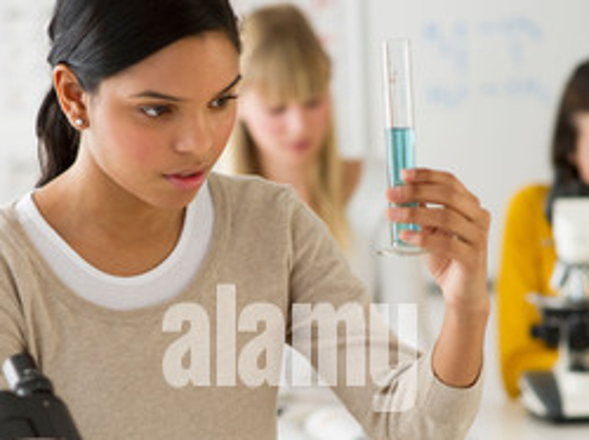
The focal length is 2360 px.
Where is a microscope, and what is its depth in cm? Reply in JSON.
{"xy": [578, 314], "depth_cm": 318.4}
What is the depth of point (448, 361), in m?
1.998
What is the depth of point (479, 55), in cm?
424.5
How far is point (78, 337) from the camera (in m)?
1.993
